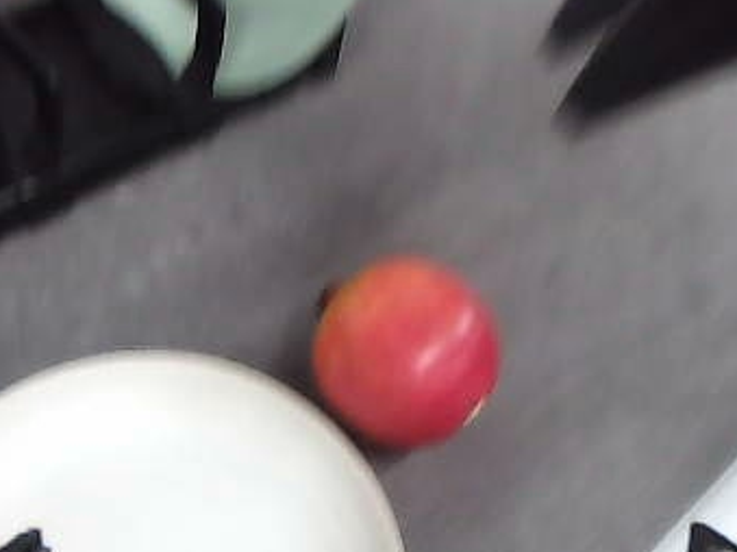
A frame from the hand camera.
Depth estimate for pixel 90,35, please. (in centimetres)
Pixel 90,35 sits about 53 cm away.
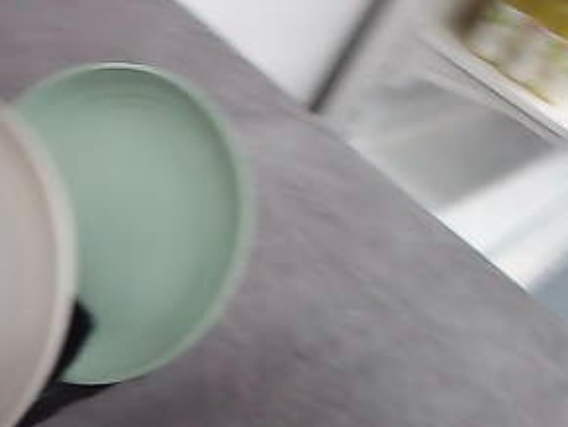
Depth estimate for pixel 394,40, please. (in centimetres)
Pixel 394,40 sits about 173 cm away.
